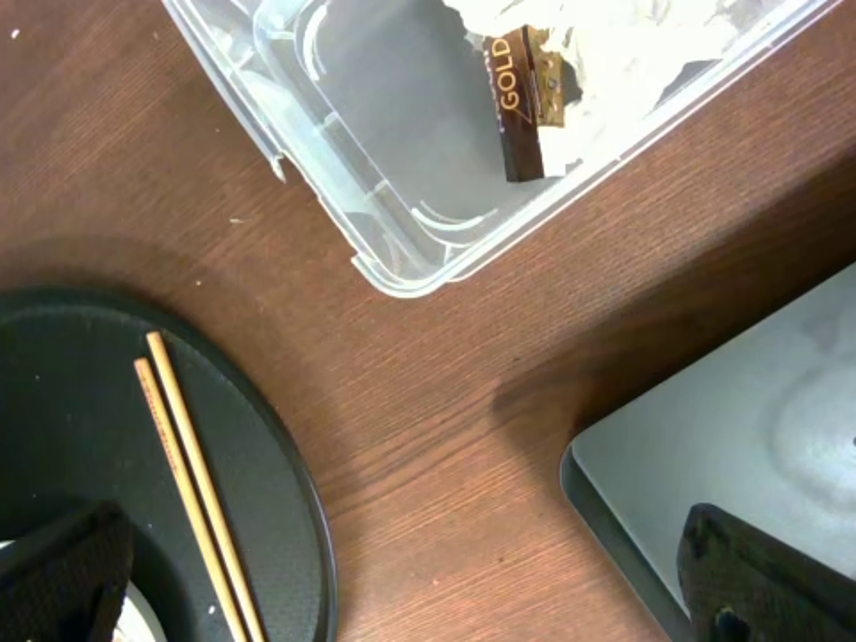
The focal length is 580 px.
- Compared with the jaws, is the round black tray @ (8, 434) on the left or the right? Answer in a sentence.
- It's left for the round black tray @ (8, 434).
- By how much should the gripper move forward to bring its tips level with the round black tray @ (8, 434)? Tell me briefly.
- 25 centimeters.
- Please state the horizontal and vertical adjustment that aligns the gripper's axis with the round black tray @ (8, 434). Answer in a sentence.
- It's 27 centimeters to the left and 16 centimeters down.
